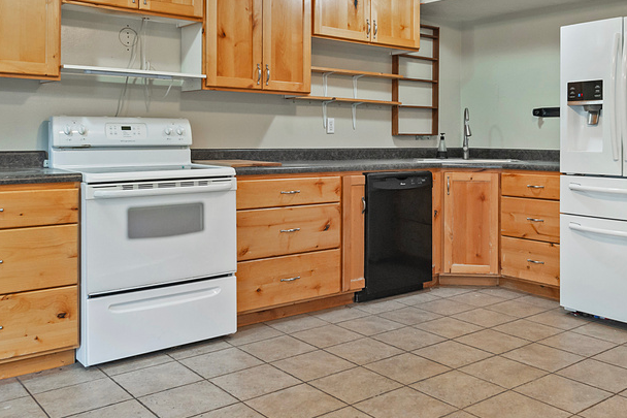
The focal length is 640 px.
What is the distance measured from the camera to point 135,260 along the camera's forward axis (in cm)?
313

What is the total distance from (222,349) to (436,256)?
176cm

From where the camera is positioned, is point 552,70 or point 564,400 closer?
point 564,400

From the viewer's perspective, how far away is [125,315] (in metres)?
3.12

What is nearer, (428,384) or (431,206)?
(428,384)

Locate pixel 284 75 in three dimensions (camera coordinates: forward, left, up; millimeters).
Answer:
(3965, 177, 826)

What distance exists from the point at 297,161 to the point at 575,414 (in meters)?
2.57

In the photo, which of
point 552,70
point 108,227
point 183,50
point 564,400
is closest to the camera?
point 564,400

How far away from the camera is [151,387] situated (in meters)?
2.84

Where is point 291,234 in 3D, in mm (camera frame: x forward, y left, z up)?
(3729, 118, -142)

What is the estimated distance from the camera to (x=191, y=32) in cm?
373

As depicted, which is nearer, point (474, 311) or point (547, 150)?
point (474, 311)

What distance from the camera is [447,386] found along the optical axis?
107 inches

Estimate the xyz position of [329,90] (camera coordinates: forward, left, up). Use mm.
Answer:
(4581, -119, 856)

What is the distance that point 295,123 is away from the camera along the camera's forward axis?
4437 mm

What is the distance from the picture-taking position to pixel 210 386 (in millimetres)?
2822

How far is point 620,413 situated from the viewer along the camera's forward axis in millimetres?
2368

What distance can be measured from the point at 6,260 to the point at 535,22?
3.90 m

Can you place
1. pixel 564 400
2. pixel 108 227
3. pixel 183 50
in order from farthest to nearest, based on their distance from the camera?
pixel 183 50 > pixel 108 227 > pixel 564 400

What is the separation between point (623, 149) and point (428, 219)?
1.44 metres

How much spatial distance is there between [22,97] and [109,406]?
1701mm

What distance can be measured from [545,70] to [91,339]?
11.8ft

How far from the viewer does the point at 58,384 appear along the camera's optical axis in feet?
9.56
